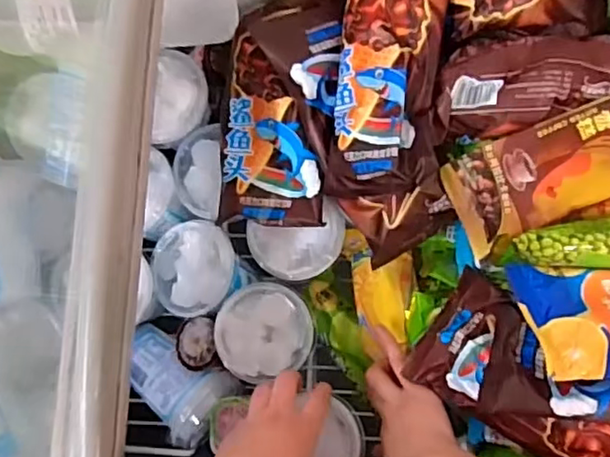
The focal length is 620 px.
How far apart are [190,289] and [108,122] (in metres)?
0.214

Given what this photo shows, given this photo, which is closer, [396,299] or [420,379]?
[420,379]

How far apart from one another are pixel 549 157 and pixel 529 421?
0.194m

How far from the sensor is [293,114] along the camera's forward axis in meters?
0.521

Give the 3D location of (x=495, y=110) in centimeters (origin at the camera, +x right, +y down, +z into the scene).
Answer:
(14.5, -8.9, 46.9)

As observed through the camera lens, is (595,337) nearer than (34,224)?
Yes

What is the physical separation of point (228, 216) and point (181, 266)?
68 millimetres

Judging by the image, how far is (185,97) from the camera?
0.560 m

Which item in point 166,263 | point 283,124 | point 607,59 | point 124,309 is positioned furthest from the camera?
point 166,263

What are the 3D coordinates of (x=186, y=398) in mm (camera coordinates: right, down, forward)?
(-107, 156, 557)

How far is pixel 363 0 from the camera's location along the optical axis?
0.487 meters

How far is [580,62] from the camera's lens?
455mm

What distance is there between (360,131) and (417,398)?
0.700 ft

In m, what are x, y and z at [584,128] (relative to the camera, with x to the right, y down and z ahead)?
(0.206, -0.073, 0.448)

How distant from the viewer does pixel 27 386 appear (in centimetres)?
54.6

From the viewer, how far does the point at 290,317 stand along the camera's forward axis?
544mm

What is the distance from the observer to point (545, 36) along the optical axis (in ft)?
1.556

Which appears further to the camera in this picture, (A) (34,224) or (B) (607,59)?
(A) (34,224)

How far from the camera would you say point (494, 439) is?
1.527 ft

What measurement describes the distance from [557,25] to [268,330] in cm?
34.0

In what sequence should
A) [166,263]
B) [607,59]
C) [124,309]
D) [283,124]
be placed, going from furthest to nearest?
[166,263]
[283,124]
[607,59]
[124,309]

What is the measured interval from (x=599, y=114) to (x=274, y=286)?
0.290m

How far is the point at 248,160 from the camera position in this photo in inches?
21.25
